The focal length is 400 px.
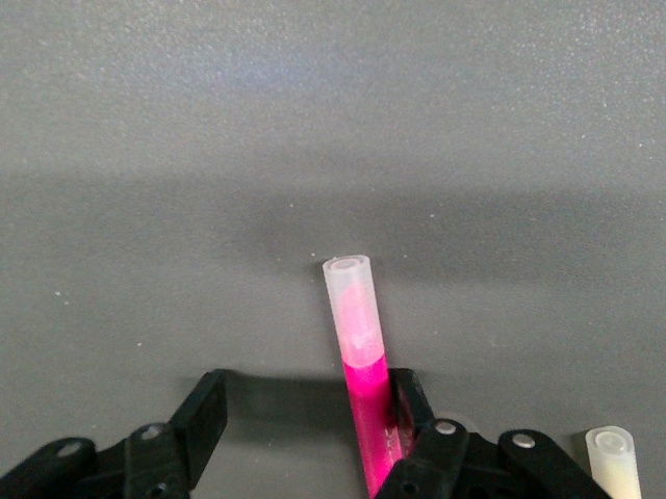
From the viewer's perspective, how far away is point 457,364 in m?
0.15

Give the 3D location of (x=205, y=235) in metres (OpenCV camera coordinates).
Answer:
(-0.045, -0.006, 0.139)

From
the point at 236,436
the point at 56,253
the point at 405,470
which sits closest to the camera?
the point at 405,470

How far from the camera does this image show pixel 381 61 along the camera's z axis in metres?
0.12

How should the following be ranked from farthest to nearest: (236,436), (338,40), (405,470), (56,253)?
1. (236,436)
2. (56,253)
3. (338,40)
4. (405,470)

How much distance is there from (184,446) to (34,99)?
4.65 inches

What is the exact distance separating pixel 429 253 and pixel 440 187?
0.02 metres

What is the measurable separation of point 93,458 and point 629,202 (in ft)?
0.58

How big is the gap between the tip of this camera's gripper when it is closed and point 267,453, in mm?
27

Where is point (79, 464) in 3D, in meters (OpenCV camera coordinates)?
(-0.064, 0.052, 0.099)

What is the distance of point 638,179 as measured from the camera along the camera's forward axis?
12.8 cm

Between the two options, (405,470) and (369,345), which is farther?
(369,345)

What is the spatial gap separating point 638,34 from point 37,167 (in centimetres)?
19.1

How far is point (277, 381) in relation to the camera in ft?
0.51

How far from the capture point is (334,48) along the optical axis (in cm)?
12.0

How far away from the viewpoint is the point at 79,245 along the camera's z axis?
0.14m

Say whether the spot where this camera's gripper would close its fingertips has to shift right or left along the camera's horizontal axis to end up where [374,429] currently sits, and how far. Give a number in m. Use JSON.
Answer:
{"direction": "right", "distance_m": 0.024}

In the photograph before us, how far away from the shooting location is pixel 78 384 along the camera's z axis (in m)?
0.16

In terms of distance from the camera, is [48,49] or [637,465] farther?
[637,465]

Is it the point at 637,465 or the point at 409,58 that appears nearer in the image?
the point at 409,58

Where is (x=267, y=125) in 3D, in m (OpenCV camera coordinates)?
(-0.022, -0.041, 0.127)

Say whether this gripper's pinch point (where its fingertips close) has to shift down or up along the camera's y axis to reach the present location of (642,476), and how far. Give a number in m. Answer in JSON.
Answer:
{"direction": "down", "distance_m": 0.028}

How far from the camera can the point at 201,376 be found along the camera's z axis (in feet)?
0.50

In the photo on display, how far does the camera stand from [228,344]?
15.1 cm

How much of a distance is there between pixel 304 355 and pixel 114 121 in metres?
0.10

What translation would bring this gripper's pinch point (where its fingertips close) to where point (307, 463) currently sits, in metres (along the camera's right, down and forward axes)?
(-0.002, 0.024, 0.002)

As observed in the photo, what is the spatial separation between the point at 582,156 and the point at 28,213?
7.31 inches
